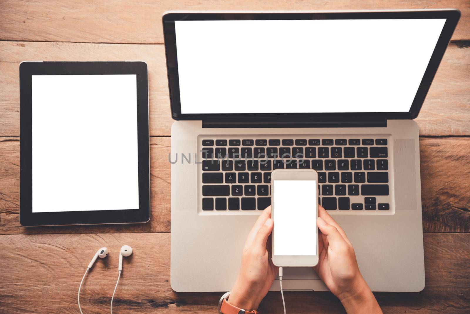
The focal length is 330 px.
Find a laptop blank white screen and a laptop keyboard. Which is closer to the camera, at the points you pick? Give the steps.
Laptop blank white screen: at (303, 64), depth ~ 41.8 cm
Laptop keyboard: at (325, 156), depth ~ 47.9 cm
Depths: 41.8 < 47.9
Closer to the camera: laptop blank white screen
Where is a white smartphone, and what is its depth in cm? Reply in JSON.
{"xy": [295, 217], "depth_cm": 44.4}
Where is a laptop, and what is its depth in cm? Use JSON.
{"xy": [303, 120], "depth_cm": 47.8}
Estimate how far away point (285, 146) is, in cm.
48.1
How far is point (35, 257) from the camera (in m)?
0.50
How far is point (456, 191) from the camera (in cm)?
51.0
